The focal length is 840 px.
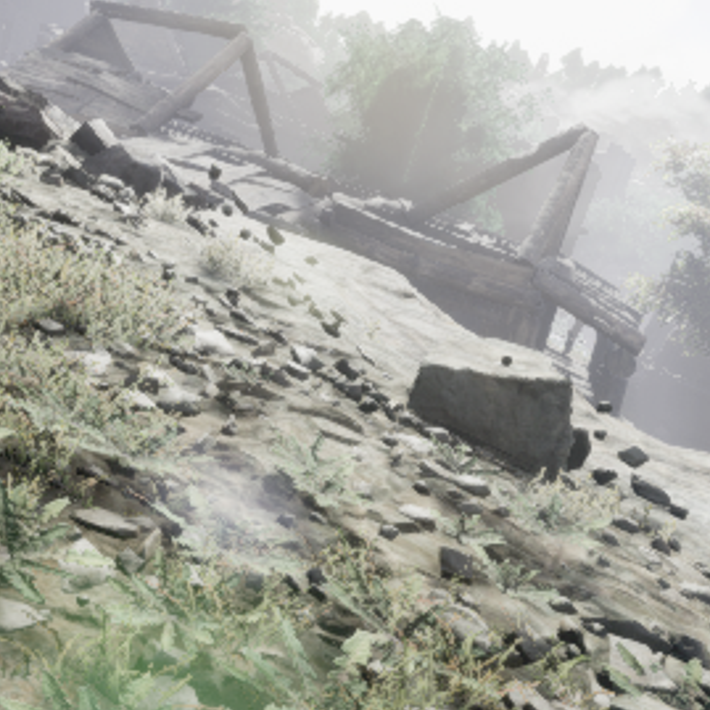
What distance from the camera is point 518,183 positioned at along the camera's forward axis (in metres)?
44.5

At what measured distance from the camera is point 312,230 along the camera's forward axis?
1664cm

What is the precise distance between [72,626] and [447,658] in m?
0.74

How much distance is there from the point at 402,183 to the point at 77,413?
34.3 metres

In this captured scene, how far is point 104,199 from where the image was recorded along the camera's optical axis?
18.4ft

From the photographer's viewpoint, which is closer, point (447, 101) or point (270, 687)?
point (270, 687)

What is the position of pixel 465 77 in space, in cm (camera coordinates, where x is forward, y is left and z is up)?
(3352, -410, 1069)

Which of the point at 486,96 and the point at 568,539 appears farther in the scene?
the point at 486,96

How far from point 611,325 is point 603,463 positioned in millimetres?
13295

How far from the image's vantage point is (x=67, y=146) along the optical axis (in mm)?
6665

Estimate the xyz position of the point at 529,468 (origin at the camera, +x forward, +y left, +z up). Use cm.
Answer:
(336, -66, -44)

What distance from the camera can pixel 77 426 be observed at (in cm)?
196

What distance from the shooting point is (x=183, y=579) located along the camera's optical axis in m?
1.51

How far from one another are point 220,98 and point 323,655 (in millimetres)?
43224

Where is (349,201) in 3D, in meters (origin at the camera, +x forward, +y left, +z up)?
(19.45, 0.21, 3.48)

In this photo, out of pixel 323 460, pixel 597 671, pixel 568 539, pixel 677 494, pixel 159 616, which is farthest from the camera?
pixel 677 494

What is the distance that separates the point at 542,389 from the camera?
3.46 m

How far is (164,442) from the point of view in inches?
78.8

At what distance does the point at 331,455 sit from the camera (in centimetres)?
253

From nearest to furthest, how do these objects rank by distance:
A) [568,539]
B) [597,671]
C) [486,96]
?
1. [597,671]
2. [568,539]
3. [486,96]

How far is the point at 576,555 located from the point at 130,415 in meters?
1.39

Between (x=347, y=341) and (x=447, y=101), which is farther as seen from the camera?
(x=447, y=101)

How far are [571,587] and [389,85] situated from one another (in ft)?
107
